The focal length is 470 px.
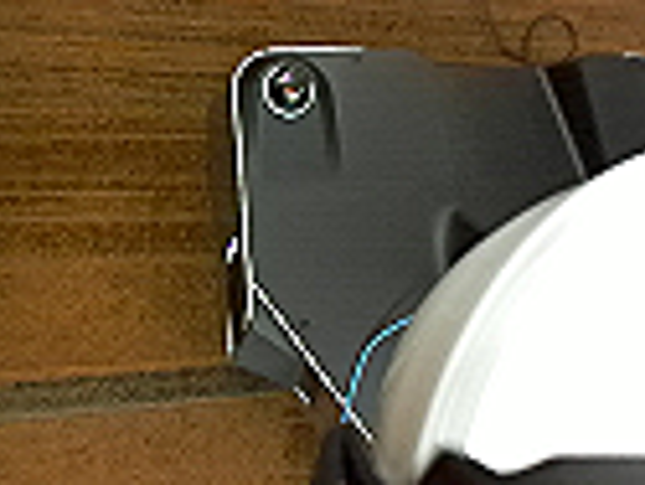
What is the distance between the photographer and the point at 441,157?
52.2 cm

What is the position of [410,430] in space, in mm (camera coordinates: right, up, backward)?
(25, -53, -134)

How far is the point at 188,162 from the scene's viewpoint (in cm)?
72.1

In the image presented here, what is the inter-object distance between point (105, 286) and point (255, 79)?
39.4 centimetres

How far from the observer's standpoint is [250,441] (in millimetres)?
694

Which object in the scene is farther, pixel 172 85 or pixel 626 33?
pixel 626 33

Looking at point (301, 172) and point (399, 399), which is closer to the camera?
point (399, 399)

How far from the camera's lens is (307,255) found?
1.456ft

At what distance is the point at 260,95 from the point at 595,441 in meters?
0.411

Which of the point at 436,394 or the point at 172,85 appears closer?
the point at 436,394

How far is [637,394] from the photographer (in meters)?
0.151

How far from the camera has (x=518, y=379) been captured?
0.147 meters

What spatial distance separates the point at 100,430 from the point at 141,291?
0.204m

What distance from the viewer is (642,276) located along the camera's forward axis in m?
0.151

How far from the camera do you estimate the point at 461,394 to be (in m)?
0.137

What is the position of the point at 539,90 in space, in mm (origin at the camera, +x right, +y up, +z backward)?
(275, 195, -615)

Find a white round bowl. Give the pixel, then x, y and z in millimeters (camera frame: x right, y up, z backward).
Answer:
(585, 322), at (80, -25, -149)

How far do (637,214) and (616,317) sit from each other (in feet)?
0.105
